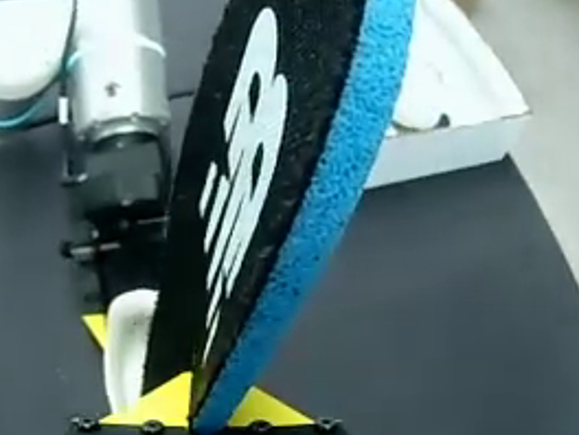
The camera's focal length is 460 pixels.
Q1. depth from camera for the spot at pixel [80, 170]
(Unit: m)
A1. About 0.389 m.

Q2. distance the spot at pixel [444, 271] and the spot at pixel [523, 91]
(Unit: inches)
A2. About 70.9 in.

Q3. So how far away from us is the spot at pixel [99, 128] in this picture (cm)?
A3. About 38.1 cm.

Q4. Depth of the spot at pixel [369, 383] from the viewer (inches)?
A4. About 17.0 in.

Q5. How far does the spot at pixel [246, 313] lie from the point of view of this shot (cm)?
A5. About 7.1 cm.

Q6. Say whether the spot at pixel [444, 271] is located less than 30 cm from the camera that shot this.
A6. No.

